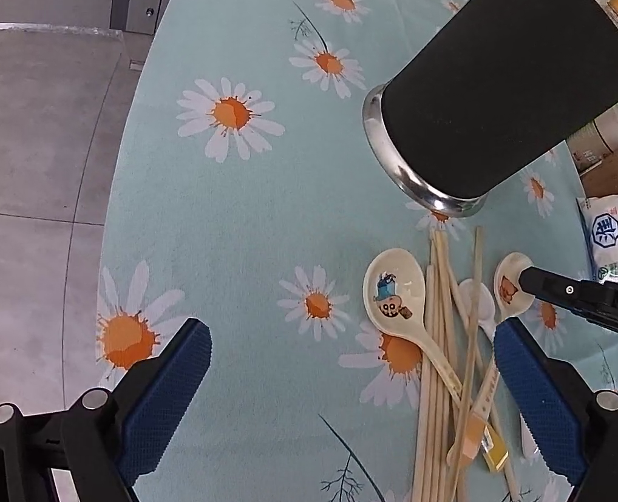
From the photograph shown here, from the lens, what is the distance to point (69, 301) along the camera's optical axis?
88.6cm

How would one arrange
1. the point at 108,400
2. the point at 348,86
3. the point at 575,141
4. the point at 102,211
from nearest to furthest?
the point at 108,400, the point at 348,86, the point at 575,141, the point at 102,211

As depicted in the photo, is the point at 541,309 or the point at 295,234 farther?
the point at 541,309

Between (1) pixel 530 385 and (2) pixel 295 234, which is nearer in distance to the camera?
(1) pixel 530 385

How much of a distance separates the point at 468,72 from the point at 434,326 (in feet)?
0.47

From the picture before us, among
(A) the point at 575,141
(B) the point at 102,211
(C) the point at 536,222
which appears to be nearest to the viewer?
(C) the point at 536,222

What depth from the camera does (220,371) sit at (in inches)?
6.07

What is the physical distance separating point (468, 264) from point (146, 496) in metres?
0.23

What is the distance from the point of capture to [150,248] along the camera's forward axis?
160 mm

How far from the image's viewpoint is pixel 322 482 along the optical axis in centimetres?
15.1

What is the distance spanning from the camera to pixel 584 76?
0.13 m

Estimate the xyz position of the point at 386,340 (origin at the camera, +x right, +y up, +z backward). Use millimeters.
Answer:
(40, -48, -192)

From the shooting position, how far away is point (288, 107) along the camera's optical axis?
22.3cm

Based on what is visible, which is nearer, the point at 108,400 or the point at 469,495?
the point at 108,400

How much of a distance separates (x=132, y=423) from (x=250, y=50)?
23.3cm

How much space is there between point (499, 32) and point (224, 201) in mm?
164

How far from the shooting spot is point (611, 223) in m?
0.31

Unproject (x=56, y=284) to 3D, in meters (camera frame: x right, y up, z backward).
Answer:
(-0.717, -0.107, -0.882)

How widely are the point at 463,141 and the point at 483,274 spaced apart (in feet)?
0.32

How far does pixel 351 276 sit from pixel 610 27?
0.18 metres

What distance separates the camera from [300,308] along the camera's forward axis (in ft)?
0.59

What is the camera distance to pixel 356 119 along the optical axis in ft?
0.80

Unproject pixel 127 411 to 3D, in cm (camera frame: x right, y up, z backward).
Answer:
(-4.3, -3.7, -7.4)
